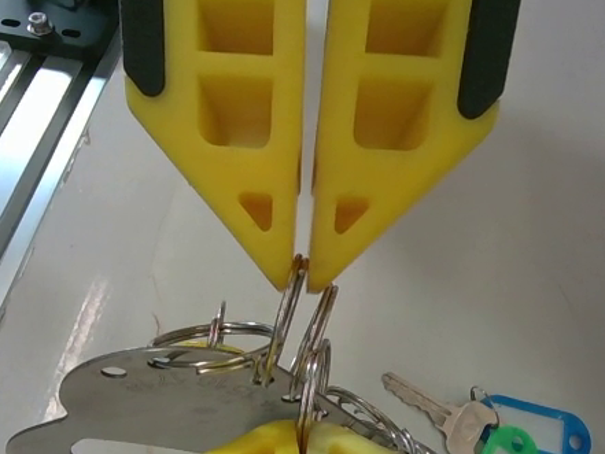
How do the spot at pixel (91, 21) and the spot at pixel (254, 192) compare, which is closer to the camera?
the spot at pixel (254, 192)
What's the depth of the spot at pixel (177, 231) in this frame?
approx. 25.5 cm
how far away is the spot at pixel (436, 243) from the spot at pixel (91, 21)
approx. 23.7 cm
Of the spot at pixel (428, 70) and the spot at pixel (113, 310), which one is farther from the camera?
the spot at pixel (113, 310)
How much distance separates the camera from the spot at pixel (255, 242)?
approx. 8.3 cm
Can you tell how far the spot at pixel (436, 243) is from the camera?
approx. 26.8 cm
